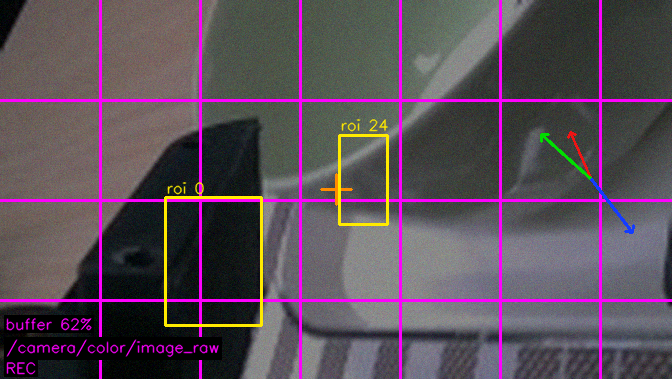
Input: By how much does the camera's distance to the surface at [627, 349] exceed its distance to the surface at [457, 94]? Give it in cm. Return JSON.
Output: {"value_cm": 3.6}
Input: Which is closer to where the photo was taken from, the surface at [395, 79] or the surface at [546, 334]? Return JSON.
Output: {"value": "surface at [546, 334]"}
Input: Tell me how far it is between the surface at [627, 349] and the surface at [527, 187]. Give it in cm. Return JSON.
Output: {"value_cm": 3.8}
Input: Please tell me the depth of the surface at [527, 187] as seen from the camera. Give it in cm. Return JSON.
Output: {"value_cm": 15.7}
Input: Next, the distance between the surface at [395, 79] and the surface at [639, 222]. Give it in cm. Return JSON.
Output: {"value_cm": 7.6}
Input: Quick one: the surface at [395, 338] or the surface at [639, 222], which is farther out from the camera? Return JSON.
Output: {"value": "surface at [395, 338]"}
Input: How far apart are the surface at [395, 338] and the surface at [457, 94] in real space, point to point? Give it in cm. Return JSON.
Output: {"value_cm": 9.4}
